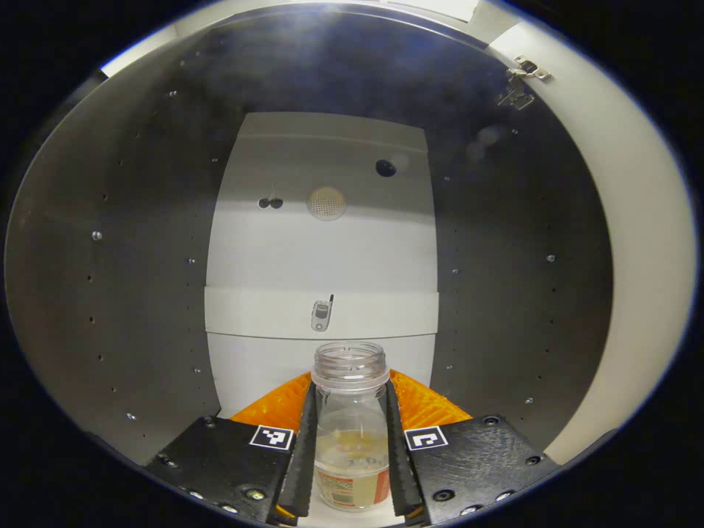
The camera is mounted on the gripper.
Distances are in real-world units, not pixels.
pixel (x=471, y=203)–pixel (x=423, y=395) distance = 23.5 cm.
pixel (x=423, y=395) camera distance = 10.0 cm.
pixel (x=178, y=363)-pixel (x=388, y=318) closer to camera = Pixel (x=178, y=363).
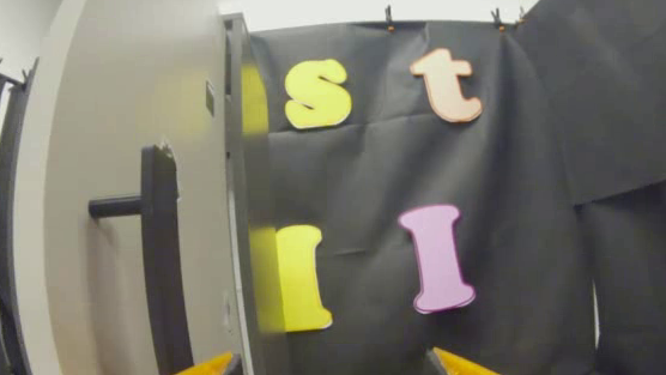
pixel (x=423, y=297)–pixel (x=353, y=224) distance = 26.0 cm.
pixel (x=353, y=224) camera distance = 92.7 cm.
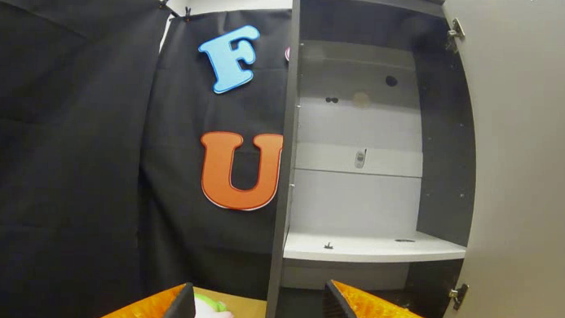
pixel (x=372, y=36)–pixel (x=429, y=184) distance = 44.3 cm.
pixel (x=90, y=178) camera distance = 67.3 cm.
